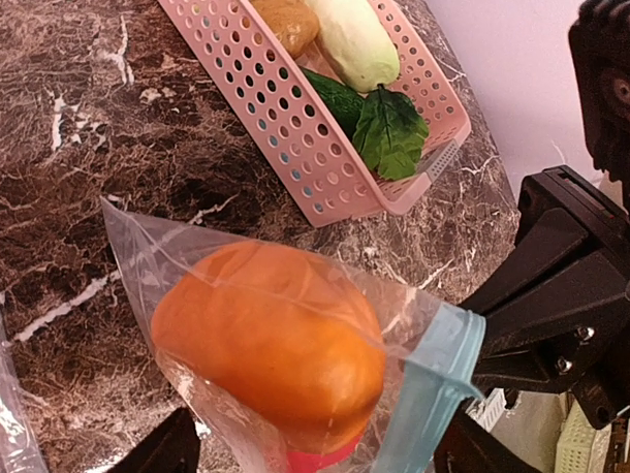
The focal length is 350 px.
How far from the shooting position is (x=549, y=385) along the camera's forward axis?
11.1 centimetres

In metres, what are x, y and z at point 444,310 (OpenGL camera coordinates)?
(0.034, -0.019, -0.087)

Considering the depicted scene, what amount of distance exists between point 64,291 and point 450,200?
42.5cm

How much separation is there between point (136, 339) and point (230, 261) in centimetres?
12.3

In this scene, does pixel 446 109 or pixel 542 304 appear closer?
pixel 542 304

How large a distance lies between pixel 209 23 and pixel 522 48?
0.64m

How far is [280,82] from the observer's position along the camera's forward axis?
21.1 centimetres

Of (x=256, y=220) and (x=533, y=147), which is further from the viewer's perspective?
(x=533, y=147)

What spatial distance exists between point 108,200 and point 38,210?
1.79 inches

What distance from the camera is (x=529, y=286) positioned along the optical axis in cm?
9.9

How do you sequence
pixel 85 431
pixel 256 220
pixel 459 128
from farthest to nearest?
pixel 459 128 > pixel 256 220 > pixel 85 431

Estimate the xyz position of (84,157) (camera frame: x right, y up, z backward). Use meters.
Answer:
(-0.144, 0.050, -0.185)

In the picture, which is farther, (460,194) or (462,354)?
(460,194)

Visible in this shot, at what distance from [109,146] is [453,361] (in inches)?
8.81

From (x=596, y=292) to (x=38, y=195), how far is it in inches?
10.41

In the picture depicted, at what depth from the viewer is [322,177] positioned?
0.24 meters

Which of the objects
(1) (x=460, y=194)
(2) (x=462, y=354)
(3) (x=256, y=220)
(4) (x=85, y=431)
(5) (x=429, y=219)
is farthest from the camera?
(1) (x=460, y=194)

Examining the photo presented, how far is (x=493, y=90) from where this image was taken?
0.63 m

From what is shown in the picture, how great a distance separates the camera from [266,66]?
0.688 ft

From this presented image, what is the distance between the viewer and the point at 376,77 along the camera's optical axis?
11.08 inches

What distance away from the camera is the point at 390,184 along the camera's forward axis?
27.1cm

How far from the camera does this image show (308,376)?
76 mm

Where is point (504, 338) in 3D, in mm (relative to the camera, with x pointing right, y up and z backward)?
(58, -31, -94)
